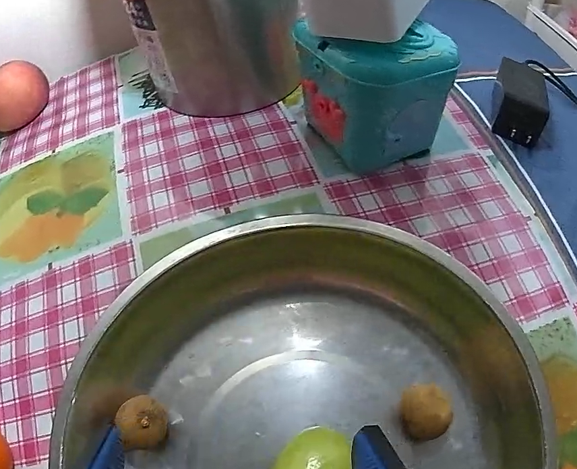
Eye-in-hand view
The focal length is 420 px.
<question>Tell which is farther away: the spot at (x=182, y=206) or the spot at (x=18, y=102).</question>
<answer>The spot at (x=18, y=102)</answer>
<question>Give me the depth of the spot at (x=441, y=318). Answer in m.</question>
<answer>Approximately 0.198 m</answer>
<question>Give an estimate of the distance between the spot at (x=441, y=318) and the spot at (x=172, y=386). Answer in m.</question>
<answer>Approximately 0.143 m</answer>
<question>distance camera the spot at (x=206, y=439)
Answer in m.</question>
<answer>Approximately 0.182 m</answer>
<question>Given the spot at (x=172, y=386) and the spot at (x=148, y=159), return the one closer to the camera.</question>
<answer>The spot at (x=172, y=386)</answer>
